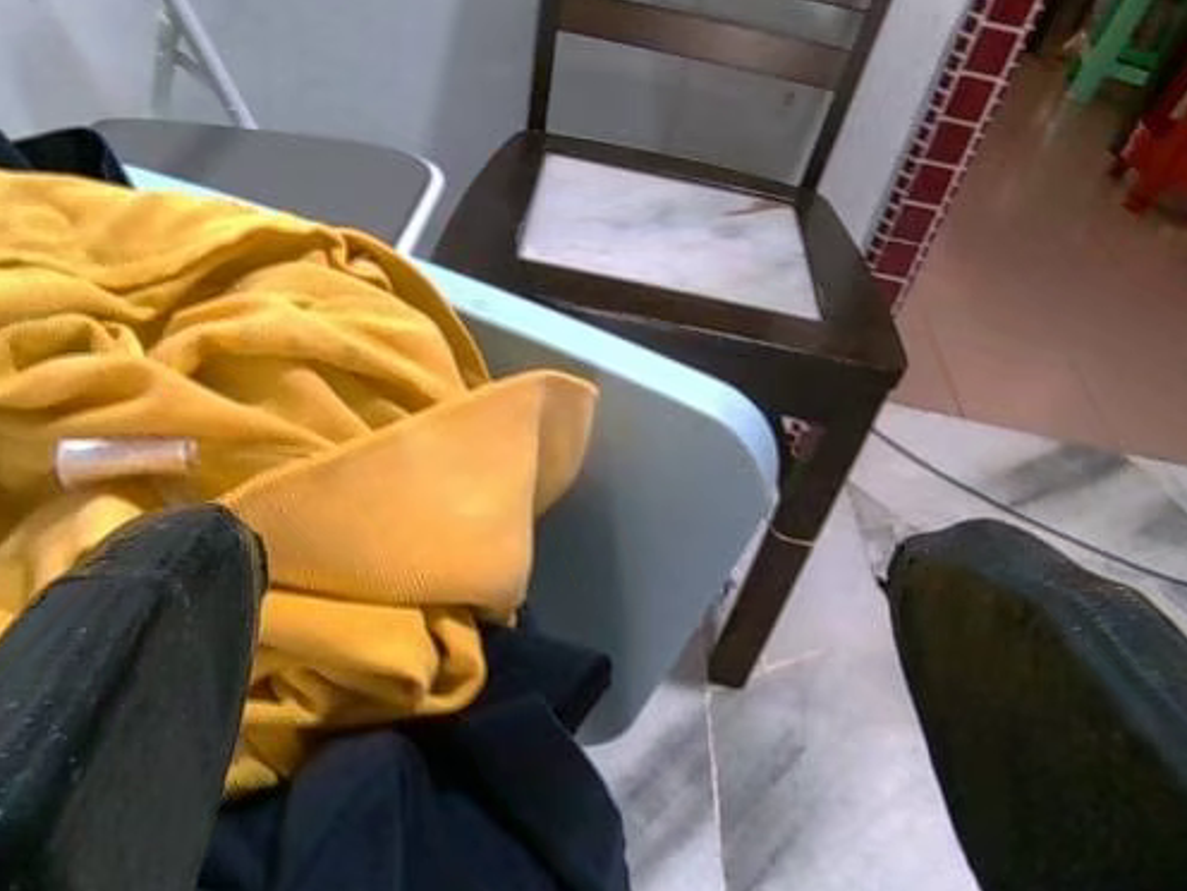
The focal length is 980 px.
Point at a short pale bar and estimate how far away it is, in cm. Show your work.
Location: (125, 461)
Endpoints: (53, 464), (196, 457)
Size in pixels = √((196 − 53)² + (464 − 457)²) = 143 px
Actual size ≈ 3.2 cm
Distance = focal length × actual size / size in pixels = 980 × 3.2 / 143 = 21.9 cm
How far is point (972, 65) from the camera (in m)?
1.083
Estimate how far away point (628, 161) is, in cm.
107.7
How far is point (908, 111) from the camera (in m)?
1.127
